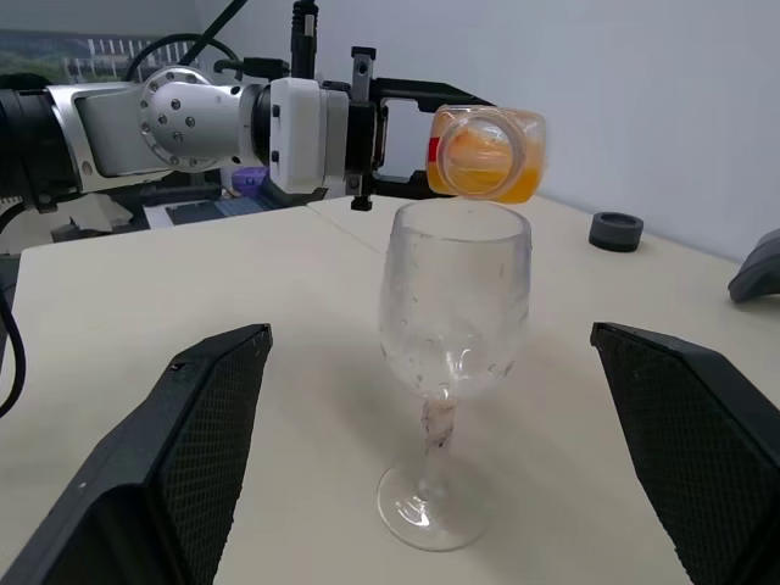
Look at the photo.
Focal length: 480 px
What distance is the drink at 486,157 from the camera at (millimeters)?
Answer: 219 mm.
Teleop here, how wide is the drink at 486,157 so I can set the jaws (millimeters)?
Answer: 56 mm.
